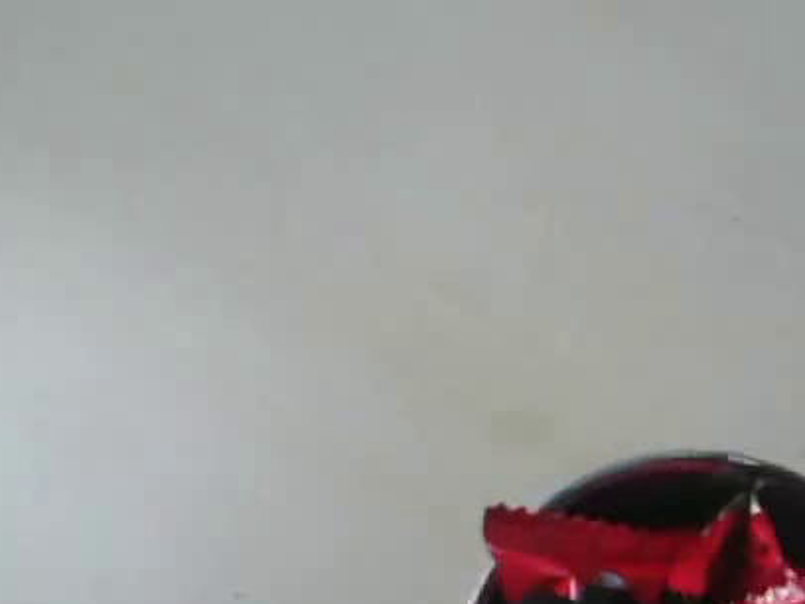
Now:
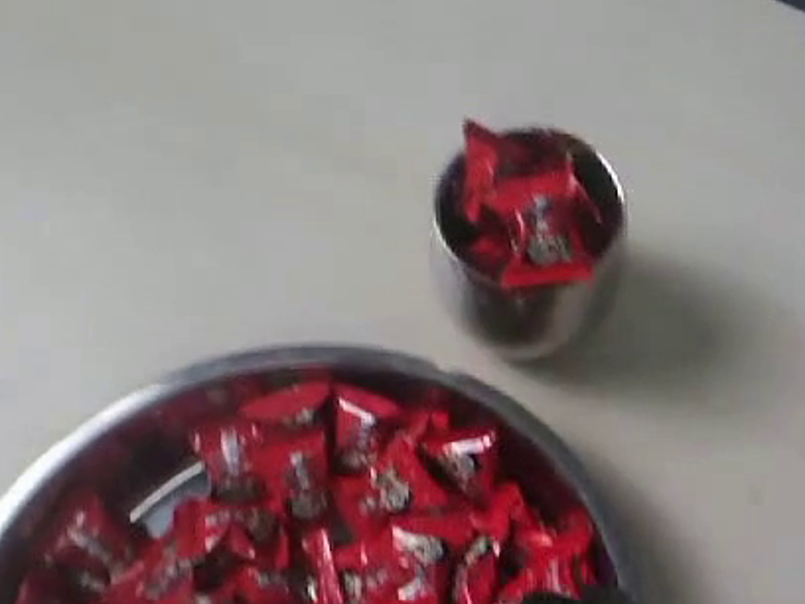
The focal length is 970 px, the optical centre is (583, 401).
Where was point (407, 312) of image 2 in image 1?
out of view
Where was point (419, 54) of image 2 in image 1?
[612, 223]
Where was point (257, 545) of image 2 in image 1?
out of view
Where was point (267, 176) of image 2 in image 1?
[305, 426]
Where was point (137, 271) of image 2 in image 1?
[25, 594]
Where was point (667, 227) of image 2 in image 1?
out of view
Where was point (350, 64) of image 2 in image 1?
[488, 229]
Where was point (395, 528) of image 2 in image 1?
out of view
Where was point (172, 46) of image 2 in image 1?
[192, 167]
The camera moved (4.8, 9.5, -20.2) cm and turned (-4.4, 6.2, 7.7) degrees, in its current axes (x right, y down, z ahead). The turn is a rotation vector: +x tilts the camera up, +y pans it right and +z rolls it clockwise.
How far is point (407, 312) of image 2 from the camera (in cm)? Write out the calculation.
Match in image 1: out of view, so can't triangulate
Depth by eye ~ 39.9 cm
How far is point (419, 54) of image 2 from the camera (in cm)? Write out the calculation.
Match in image 1: (612, 223)
Lens distortion: small
Without the rotation = (612, 223) rotated by (4.4, -6.2, -7.7) degrees = (477, 149)
Disparity in y = 149 - 54 = 95 px
Pixels from centre = 149 - 401 = -252 px
Depth = (focal length * move down - pixels from centre * move ahead) / disparity = (970 * 9.5 - (-252) * (-20.2)) / 95 = (9215 - 5090.4) / 95 = 4124.6 / 95 = 43.4 cm
